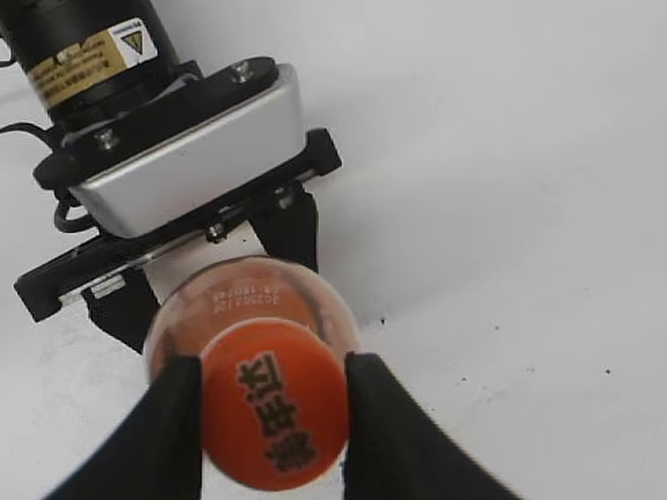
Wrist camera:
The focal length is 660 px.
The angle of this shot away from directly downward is 8 deg.
